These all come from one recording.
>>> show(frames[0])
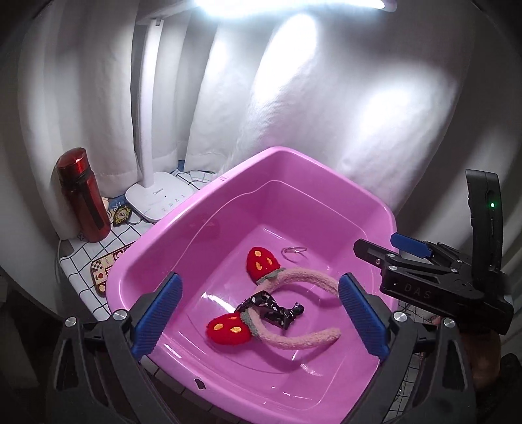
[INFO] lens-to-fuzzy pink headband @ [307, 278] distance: 0.320 meters.
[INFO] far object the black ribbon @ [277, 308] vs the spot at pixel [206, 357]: The black ribbon @ [277, 308].
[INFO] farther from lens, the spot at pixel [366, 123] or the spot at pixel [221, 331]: The spot at pixel [366, 123].
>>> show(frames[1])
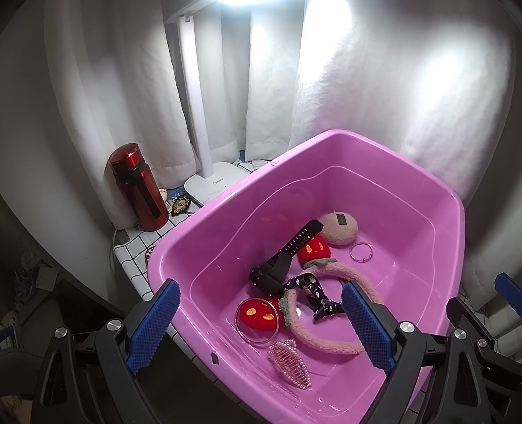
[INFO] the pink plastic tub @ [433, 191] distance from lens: 0.253 meters.
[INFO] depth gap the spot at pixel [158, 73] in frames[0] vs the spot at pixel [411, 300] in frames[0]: 0.170 meters.
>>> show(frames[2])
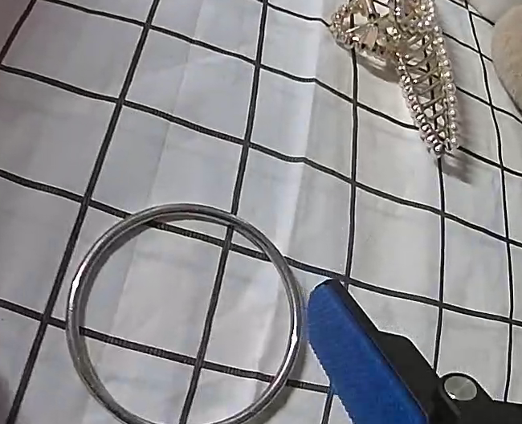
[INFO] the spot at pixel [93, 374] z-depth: 0.129 meters.
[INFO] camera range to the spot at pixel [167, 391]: 0.136 meters.
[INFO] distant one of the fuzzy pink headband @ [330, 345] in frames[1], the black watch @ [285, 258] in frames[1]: The black watch.
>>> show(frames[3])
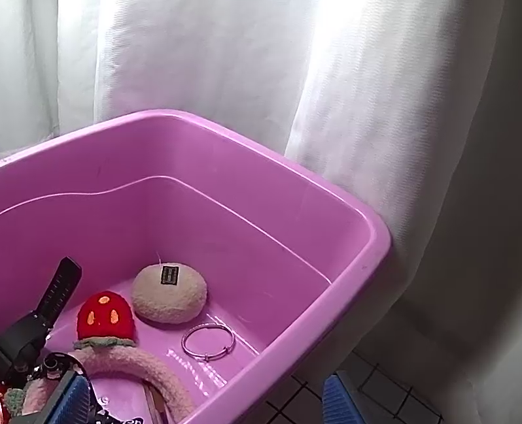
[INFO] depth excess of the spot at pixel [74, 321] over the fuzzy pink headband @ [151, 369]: 0.051 meters.
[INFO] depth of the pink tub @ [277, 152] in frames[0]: 0.328 meters.
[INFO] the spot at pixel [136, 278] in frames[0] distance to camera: 0.141 meters.
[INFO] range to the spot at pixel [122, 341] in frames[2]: 0.136 meters.
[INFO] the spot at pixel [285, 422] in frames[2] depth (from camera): 0.147 meters.
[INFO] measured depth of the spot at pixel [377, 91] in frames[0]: 0.252 meters.
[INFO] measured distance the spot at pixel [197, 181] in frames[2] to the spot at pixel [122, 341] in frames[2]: 0.058 meters.
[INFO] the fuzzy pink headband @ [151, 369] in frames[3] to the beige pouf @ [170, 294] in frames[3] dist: 0.083 meters.
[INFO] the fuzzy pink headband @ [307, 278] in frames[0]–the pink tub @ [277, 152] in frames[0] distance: 0.217 meters.
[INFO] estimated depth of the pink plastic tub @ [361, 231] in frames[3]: 0.267 meters.
